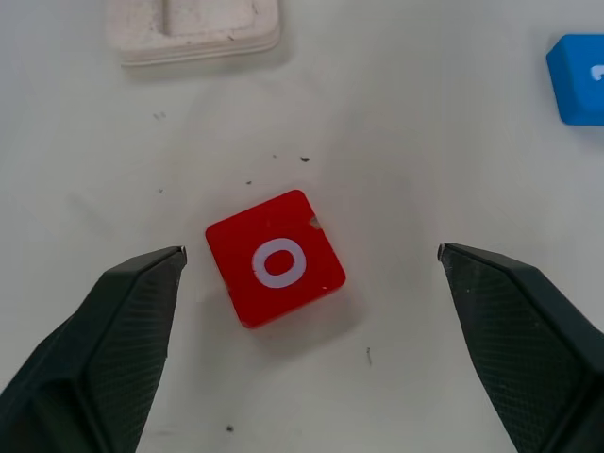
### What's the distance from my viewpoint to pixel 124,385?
6.7 centimeters

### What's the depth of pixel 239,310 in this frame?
10.1 centimeters

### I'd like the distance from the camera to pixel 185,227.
12.1 centimeters

